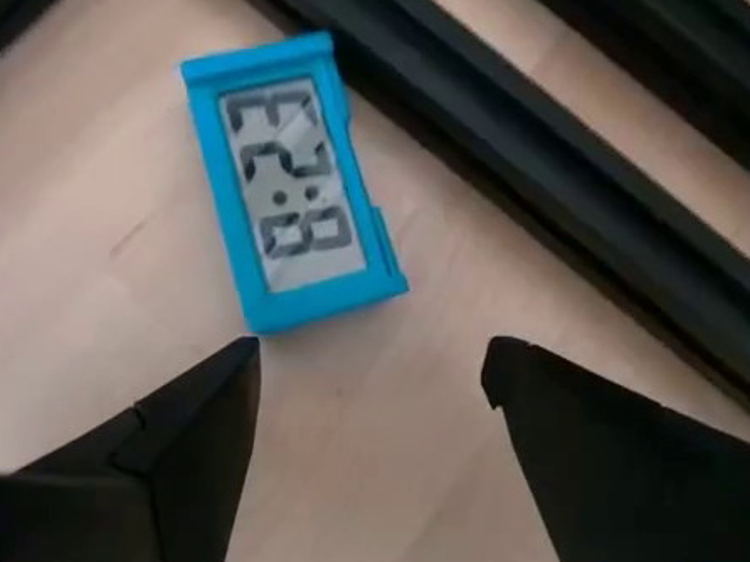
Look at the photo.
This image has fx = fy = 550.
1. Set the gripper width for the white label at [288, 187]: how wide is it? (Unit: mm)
roughly 21 millimeters
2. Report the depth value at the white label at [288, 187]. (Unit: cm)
Somewhere near 11.9 centimeters.
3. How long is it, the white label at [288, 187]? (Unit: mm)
Probably 45 millimeters.
